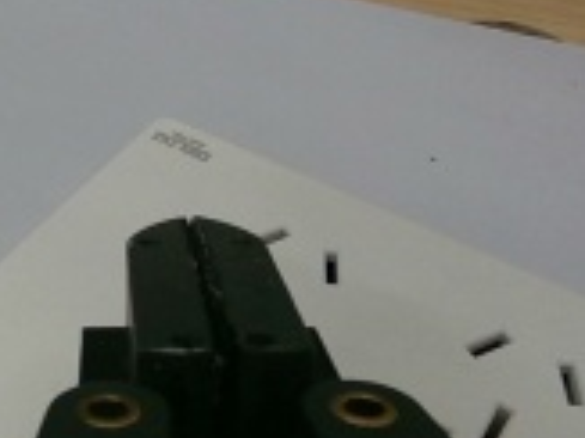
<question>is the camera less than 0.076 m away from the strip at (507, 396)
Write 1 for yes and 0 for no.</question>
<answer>0</answer>
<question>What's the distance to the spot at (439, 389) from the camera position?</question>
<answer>about 138 mm</answer>
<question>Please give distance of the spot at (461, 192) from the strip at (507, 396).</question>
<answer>about 78 mm</answer>
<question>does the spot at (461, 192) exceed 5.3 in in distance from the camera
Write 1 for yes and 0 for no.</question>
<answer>1</answer>
